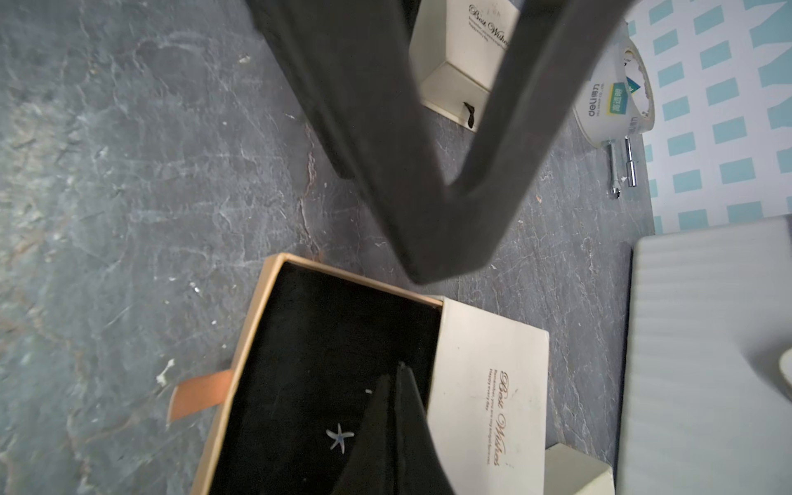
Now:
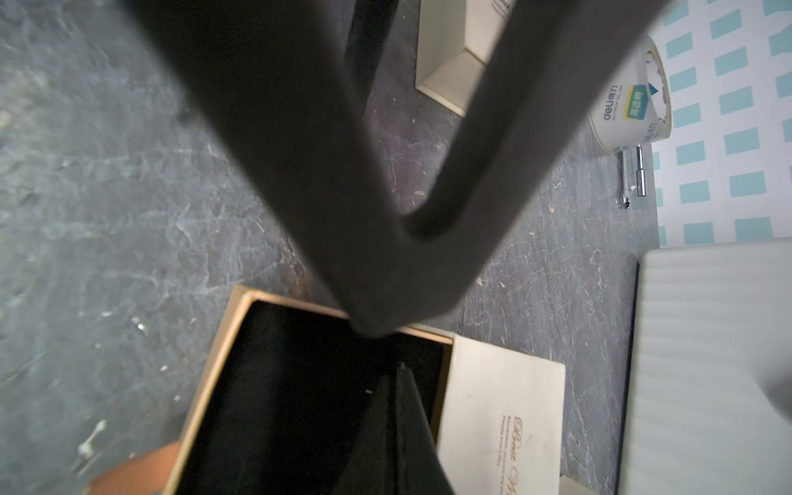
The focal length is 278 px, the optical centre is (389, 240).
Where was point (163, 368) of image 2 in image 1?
[214, 322]
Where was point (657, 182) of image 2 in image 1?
[650, 173]
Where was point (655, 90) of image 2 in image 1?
[637, 86]
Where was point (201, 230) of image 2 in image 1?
[238, 216]
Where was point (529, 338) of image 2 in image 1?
[521, 316]
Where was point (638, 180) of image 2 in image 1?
[628, 171]
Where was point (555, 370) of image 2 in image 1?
[539, 334]
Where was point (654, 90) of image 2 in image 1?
[636, 86]
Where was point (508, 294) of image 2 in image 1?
[499, 275]
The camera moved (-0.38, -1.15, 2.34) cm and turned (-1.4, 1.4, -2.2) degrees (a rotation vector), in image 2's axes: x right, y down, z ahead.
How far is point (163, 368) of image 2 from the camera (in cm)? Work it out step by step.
Same point in image 1: (214, 322)
Lens distortion: small
Corrected for the turn = (214, 322) rotated by (1.4, -1.4, 2.2) degrees = (203, 309)
Parallax in y = 309 - 368 = -59 px
Pixels from centre = 309 - 240 = 69 px
Depth = (focal length × move down - pixels from centre × move ahead) / parallax = (278 × (-1.15) - 69 × 2.34) / (-59) = (-319.7 - 161.46) / (-59) = -481.16 / (-59) = 8.2 cm
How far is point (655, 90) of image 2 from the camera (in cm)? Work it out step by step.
Same point in image 1: (637, 86)
Lens distortion: small, but non-square pixels can throw off triangulation
Depth by eye ≈ 32.1 cm
